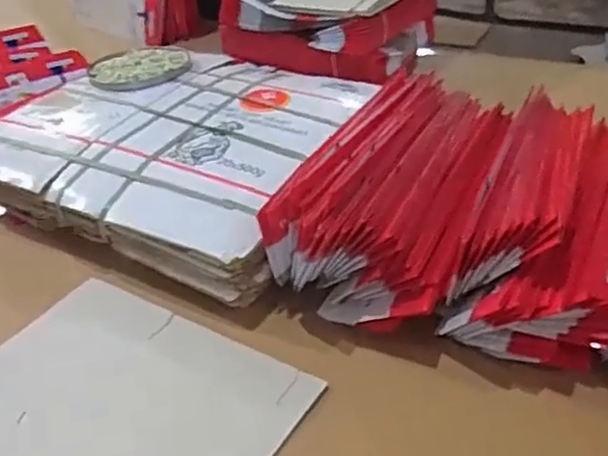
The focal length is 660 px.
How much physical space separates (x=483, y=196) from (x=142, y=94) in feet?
1.874

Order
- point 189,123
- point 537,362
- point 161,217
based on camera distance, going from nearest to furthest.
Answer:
point 537,362 → point 161,217 → point 189,123

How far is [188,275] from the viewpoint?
0.779 m

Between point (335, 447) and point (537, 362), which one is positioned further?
point (537, 362)

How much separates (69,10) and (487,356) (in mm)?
1779

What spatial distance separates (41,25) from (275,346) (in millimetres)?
1632

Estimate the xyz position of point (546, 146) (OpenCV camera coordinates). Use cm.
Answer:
(28.5, -9.7, 78.1)

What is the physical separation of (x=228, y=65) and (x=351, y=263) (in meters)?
0.560

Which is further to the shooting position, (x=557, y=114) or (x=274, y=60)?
(x=274, y=60)

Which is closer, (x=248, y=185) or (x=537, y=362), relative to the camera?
(x=537, y=362)

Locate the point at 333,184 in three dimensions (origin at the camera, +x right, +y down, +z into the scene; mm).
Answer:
(32, -47, 722)

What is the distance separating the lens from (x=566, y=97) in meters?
1.156

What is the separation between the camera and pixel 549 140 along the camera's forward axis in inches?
31.26

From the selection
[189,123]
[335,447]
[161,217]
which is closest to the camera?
[335,447]

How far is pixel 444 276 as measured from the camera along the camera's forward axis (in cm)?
68.8

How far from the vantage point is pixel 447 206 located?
2.321ft

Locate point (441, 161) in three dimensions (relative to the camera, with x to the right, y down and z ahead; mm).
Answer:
(159, -77, 766)

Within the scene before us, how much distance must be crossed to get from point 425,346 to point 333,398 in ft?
0.415

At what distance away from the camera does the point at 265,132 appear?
2.950 feet

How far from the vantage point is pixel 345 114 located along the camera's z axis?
93.1 cm

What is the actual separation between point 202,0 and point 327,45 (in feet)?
2.908

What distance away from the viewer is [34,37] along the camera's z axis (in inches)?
56.02

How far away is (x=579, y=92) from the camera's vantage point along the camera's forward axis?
1.139 m
